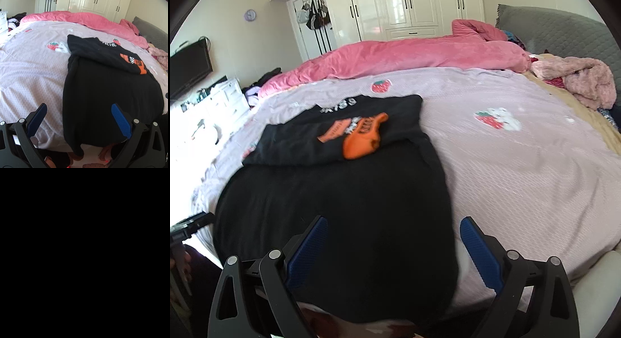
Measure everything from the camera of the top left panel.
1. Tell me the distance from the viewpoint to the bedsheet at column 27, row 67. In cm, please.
The camera is 15.9 centimetres from the bedsheet at column 27, row 67.
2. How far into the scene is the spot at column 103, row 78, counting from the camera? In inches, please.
Its depth is about 7.4 inches.
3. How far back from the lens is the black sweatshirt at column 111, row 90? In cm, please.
About 17.1 centimetres.
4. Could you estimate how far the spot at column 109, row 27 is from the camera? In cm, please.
That's 48.9 centimetres.
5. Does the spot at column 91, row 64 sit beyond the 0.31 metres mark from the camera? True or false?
False.
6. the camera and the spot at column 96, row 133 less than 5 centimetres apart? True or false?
False.
